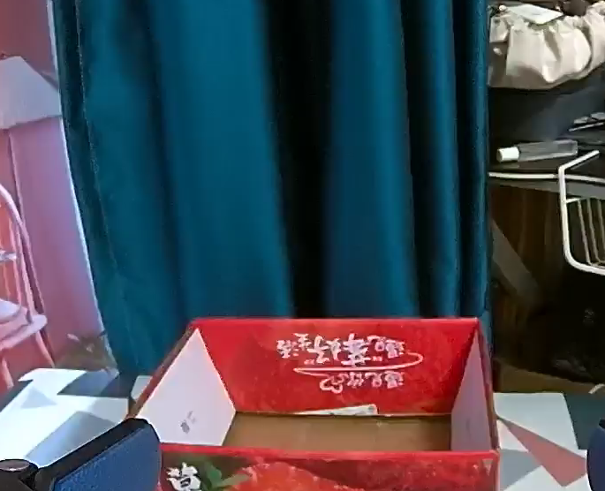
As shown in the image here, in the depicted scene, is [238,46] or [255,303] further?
[255,303]

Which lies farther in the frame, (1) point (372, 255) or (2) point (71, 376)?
(2) point (71, 376)

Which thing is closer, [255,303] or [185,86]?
[185,86]

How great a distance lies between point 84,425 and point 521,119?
2.156ft

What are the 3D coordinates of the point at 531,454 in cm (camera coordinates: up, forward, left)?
(-21.2, 61.9, -22.8)

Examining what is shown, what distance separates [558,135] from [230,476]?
0.59 metres

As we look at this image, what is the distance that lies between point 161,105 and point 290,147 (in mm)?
144

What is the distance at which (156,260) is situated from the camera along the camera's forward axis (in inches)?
30.03

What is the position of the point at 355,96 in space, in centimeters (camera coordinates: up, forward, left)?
(15.0, 65.4, -5.2)

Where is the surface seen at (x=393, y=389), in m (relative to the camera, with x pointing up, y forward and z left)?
(-0.152, 0.682, -0.094)

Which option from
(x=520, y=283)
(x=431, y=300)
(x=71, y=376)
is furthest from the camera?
(x=520, y=283)

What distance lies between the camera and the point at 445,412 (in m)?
0.68

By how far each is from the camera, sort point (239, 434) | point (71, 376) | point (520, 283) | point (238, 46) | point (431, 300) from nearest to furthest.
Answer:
point (238, 46)
point (239, 434)
point (431, 300)
point (71, 376)
point (520, 283)

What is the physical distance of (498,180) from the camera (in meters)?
0.76

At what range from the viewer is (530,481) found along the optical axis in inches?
22.79

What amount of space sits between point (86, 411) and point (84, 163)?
0.31 metres

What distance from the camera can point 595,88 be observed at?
0.83 metres

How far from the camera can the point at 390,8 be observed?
2.016ft

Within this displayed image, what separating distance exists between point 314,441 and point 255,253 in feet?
0.70

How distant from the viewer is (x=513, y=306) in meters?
1.10

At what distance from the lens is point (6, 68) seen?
104.4 cm

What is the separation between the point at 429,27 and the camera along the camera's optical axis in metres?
0.65

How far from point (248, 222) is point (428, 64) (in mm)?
253
